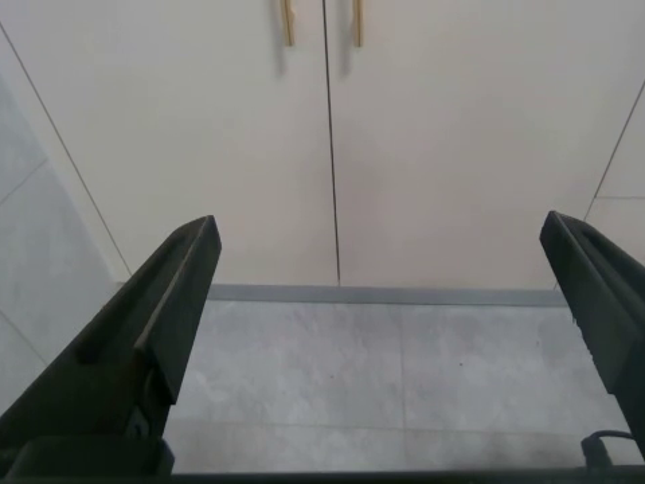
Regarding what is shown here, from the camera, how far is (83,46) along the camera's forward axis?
0.579m

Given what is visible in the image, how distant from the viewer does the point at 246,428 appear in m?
0.791

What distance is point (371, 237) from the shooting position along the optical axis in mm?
774

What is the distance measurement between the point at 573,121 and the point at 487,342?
0.471 meters

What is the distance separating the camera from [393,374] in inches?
33.30

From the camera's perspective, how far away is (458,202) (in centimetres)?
70.3

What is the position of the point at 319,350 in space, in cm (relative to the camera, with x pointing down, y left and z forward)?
(22.2, 0.5, 90.1)

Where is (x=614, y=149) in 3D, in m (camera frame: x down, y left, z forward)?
(-0.135, -0.430, 0.616)

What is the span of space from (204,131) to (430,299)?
581 mm

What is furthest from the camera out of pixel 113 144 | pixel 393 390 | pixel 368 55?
pixel 393 390

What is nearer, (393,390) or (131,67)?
(131,67)

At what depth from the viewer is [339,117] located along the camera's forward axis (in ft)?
2.034

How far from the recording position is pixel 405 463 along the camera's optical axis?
2.373ft

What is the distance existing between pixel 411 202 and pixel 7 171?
0.587 m

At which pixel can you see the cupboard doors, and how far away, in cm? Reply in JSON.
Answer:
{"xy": [324, 135], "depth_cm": 64.1}

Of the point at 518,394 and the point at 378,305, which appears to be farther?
the point at 378,305

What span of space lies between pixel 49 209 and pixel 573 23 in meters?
0.784

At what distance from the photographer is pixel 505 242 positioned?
75.6 centimetres
